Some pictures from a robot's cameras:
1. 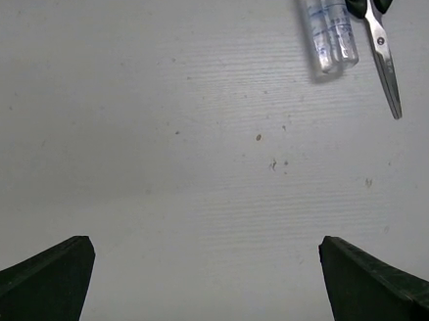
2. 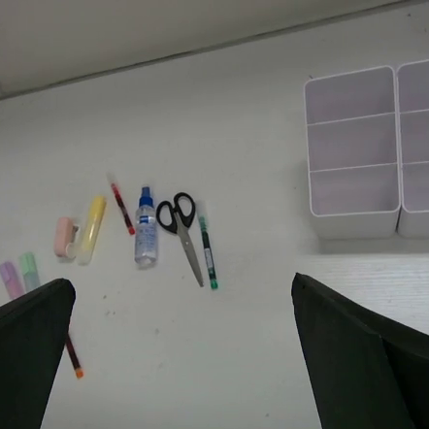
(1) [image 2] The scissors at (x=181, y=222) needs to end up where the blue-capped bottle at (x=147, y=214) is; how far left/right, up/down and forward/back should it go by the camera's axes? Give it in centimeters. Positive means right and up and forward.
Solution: (-5.2, +1.3, +0.3)
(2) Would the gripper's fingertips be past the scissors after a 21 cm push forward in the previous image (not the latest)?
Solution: Nope.
